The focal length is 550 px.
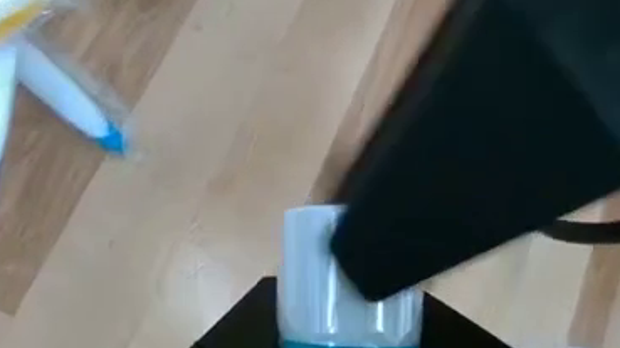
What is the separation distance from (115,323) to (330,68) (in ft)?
0.51

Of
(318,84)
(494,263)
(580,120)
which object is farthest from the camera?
(494,263)

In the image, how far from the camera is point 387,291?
0.237 ft

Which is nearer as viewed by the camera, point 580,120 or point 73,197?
point 580,120

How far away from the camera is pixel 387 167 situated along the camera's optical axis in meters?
0.07

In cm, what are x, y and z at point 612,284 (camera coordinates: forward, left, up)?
(33.0, -18.1, -6.7)

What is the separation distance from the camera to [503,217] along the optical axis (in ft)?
0.22

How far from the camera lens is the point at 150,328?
21.6cm

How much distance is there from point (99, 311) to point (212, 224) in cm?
5.8

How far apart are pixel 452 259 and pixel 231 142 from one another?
186mm

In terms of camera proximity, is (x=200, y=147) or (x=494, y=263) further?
(x=494, y=263)

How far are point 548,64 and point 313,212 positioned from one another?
3.7 centimetres

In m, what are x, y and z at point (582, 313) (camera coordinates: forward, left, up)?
(0.316, -0.156, -0.081)

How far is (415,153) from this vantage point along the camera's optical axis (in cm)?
6.8

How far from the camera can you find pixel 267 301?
0.300 feet

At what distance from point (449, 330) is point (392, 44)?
23.1cm

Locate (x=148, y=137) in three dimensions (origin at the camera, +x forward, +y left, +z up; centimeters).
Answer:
(23.0, 6.9, 1.6)

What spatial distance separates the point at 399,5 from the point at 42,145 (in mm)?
192

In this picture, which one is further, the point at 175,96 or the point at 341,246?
the point at 175,96

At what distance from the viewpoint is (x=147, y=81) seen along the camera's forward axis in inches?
9.22

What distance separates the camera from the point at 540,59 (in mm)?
64

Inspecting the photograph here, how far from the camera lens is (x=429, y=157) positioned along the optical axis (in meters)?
0.07

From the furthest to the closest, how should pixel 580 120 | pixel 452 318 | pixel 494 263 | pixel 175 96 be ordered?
1. pixel 494 263
2. pixel 175 96
3. pixel 452 318
4. pixel 580 120
